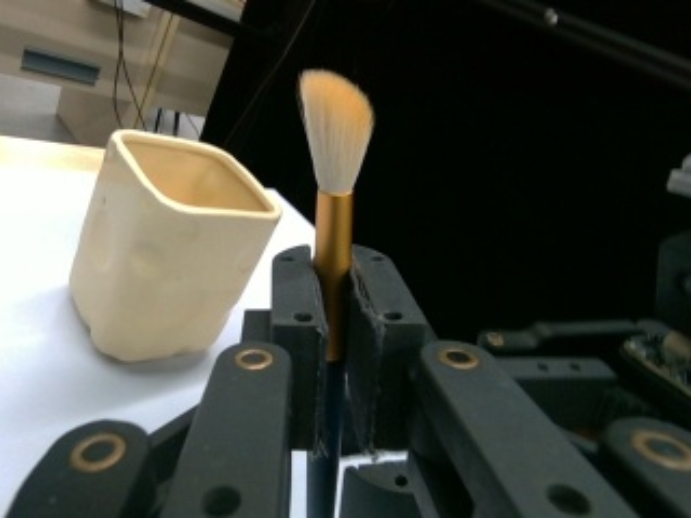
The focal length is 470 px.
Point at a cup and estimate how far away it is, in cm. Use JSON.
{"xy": [182, 219], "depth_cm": 21.1}
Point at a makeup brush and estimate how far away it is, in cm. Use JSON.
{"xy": [337, 113], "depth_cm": 8.7}
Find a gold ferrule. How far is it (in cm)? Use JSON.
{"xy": [333, 203], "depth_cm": 9.3}
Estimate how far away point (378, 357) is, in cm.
7.8
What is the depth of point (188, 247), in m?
0.22
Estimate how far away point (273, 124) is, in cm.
133.0
